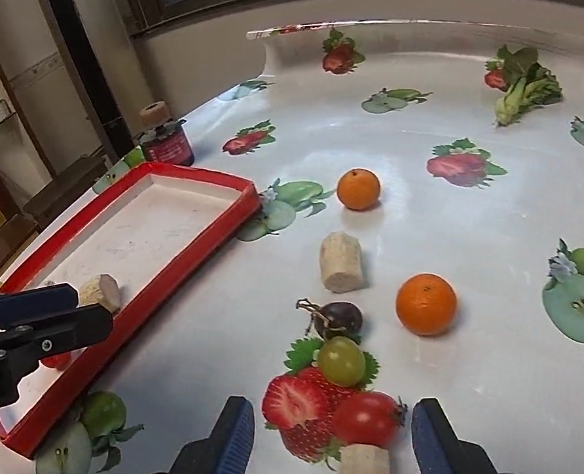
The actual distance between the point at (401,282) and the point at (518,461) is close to 0.141 metres.
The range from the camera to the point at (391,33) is 0.564 metres.
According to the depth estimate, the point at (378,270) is 0.278 metres from the camera.
